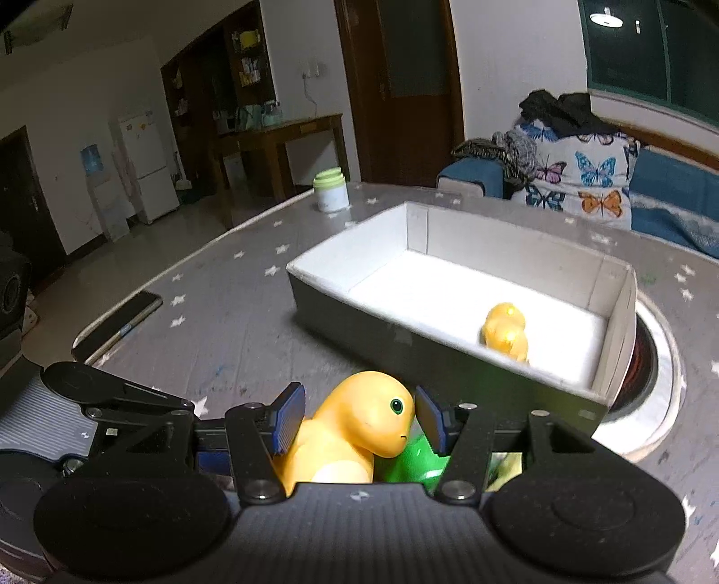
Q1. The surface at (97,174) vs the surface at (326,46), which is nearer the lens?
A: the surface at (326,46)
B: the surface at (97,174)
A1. A

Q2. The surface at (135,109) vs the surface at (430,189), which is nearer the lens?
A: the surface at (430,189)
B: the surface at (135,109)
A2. A

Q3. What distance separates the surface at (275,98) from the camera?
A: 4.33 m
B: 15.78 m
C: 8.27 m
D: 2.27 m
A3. D

